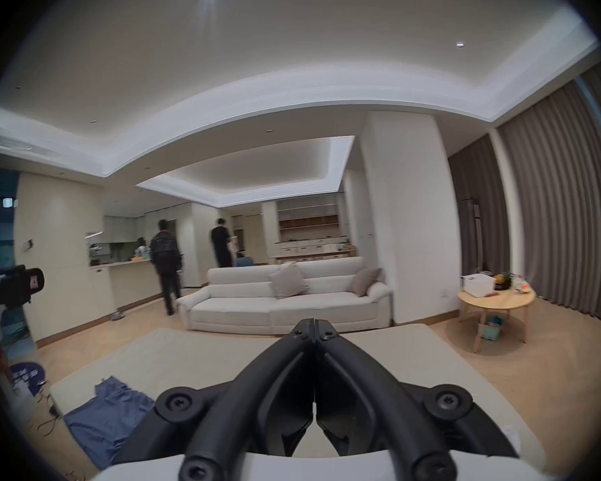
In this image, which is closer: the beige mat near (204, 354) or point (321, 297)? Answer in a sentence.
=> When the beige mat near (204, 354) and point (321, 297) are compared by distance to the camera, the closer is the beige mat near (204, 354).
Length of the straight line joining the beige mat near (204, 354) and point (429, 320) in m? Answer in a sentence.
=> From the beige mat near (204, 354) to point (429, 320) it is 2.01 m.
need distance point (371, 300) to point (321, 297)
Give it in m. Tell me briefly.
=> The distance separating point (371, 300) and point (321, 297) is roughly 0.62 m.
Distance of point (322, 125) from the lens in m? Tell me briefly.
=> Looking through the camera, point (322, 125) is about 2.00 m away.
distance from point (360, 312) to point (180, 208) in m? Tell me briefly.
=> The straight-line distance between point (360, 312) and point (180, 208) is 5.47 m.
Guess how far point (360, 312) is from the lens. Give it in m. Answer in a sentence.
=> Relative to the camera, point (360, 312) sits at a depth of 1.86 m.
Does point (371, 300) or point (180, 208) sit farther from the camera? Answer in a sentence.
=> Comparing point (180, 208) and point (371, 300), the more distant object is point (180, 208).
